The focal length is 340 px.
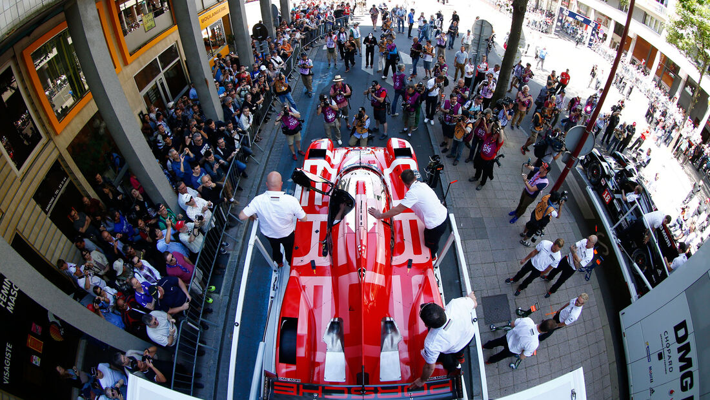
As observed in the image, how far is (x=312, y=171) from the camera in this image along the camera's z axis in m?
7.71

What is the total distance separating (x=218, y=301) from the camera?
21.9ft

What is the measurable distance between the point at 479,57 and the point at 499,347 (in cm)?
751

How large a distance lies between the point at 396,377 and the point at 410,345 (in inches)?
18.8

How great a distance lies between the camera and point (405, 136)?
36.7ft

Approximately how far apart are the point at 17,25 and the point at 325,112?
6673mm

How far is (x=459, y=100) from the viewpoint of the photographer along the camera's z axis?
32.9 ft

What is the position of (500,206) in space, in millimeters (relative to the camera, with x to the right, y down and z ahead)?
(3726, 165, 8820)

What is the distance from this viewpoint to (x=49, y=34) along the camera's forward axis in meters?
6.60

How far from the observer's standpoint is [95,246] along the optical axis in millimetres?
6652

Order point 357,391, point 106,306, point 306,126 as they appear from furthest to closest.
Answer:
1. point 306,126
2. point 106,306
3. point 357,391

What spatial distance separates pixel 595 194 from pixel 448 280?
17.4 feet

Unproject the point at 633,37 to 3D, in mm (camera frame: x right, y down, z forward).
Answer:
(19666, -11485, 24328)

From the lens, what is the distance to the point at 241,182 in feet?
30.4

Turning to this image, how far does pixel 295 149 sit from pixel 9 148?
244 inches

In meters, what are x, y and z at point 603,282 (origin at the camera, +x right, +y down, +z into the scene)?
(5.29, 1.75, 7.34)

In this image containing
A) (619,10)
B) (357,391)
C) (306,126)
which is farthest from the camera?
(619,10)

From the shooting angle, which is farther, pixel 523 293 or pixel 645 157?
pixel 645 157

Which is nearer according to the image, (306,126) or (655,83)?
(306,126)

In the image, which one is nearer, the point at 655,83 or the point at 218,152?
the point at 218,152

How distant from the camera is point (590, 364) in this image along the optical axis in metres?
5.98

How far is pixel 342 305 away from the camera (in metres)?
4.91

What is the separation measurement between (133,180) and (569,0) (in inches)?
1457
